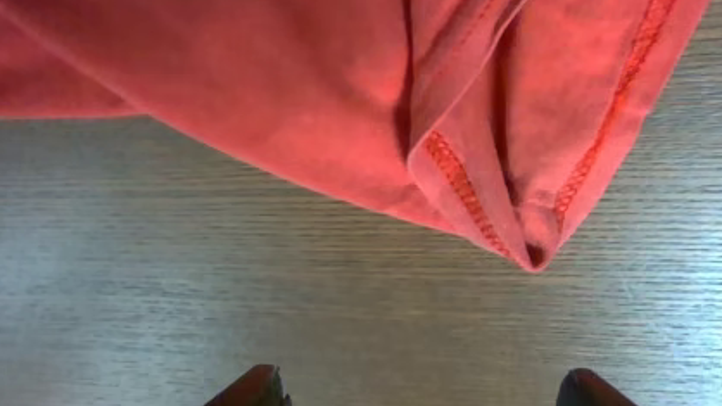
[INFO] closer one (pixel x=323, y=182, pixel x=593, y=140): pixel x=593, y=140
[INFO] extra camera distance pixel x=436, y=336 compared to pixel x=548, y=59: 2 inches
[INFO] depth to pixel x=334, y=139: 7 inches
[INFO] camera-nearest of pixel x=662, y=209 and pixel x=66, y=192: pixel x=662, y=209
